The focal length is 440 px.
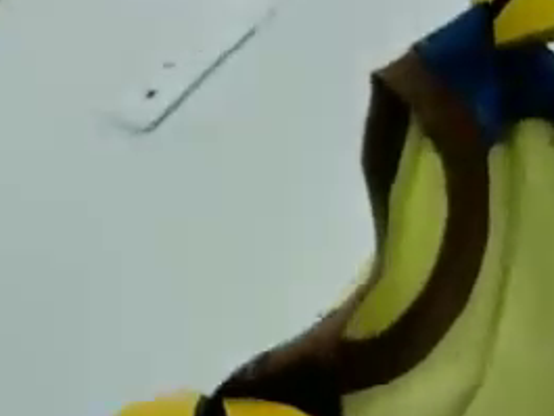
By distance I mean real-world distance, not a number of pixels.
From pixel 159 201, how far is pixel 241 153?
0.194ft

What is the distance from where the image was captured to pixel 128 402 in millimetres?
199

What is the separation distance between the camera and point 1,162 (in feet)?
1.109

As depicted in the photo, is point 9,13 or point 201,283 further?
point 9,13

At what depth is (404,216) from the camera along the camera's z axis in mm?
164

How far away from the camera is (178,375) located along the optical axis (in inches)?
7.99

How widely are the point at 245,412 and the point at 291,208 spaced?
0.159 metres

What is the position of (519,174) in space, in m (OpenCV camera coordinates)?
(0.111, -0.015, 0.180)

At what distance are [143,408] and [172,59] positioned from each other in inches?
12.54

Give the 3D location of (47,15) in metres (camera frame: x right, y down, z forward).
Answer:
(-0.304, -0.266, 0.505)

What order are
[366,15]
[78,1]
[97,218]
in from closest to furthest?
1. [97,218]
2. [366,15]
3. [78,1]

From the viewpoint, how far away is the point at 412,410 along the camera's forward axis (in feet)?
0.473

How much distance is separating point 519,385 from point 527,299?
0.037m

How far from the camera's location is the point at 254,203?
9.93 inches

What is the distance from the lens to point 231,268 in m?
0.232

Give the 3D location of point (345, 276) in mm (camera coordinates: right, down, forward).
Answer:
(34, 34, 215)

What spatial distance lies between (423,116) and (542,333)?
105 mm

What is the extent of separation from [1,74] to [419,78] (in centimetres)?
48.5

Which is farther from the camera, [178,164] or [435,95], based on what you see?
[178,164]

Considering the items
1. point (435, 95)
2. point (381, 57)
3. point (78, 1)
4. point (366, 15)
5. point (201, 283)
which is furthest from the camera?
point (78, 1)

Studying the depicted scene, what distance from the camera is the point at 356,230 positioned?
22.9cm

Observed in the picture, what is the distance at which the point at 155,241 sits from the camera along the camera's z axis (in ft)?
0.827

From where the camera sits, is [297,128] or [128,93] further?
[128,93]
